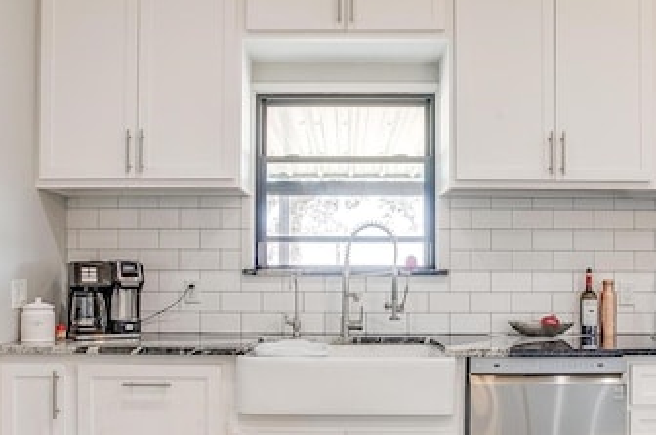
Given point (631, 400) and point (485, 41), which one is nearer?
point (631, 400)

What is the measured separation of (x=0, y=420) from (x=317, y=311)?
4.56 feet

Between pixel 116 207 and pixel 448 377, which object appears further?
pixel 116 207

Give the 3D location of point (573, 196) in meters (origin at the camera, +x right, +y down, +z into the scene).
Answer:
(1.18, -0.10, 2.93)

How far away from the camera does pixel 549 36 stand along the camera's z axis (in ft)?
8.74

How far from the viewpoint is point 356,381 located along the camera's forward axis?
7.25ft

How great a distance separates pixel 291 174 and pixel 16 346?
146 centimetres

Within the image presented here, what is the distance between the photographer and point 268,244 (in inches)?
121

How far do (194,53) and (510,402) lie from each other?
1945mm

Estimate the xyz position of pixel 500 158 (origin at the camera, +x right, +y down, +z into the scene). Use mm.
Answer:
(739, -242, 2632)

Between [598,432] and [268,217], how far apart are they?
1.78m

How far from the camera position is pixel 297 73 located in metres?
3.12

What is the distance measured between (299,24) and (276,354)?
140 centimetres

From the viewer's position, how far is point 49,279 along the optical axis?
283 centimetres

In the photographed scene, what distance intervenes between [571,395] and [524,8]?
5.29 ft

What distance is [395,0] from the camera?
2.72 meters

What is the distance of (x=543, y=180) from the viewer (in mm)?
2618

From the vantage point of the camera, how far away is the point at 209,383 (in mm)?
2311

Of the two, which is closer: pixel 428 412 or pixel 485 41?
pixel 428 412

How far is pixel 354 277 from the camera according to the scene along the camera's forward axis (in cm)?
296

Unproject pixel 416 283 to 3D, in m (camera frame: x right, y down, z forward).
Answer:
(0.43, 0.33, 2.94)
